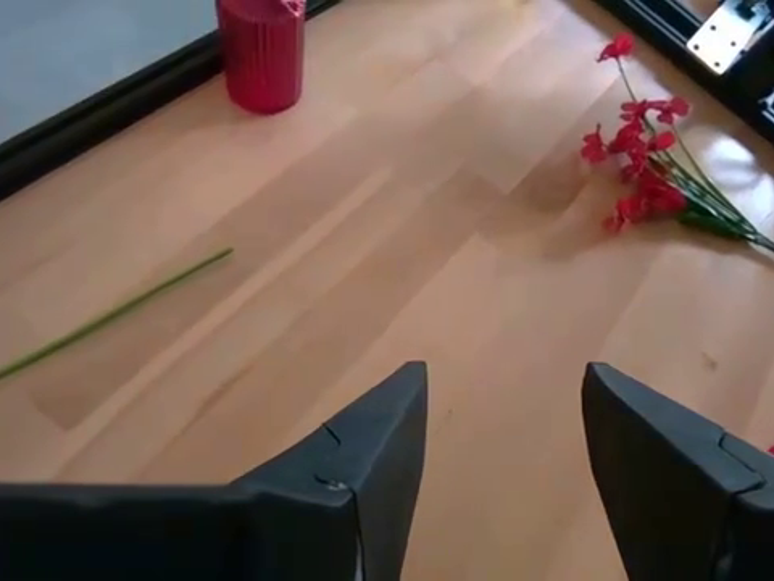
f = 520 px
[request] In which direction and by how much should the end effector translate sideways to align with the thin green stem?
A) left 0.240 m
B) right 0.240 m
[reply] A
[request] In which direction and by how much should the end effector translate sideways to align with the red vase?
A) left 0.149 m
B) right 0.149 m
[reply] A
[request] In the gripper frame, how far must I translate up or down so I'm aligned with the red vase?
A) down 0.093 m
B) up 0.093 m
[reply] B
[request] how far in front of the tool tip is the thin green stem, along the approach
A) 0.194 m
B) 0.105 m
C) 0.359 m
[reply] A
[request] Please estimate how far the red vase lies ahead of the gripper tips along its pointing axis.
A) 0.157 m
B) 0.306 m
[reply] B
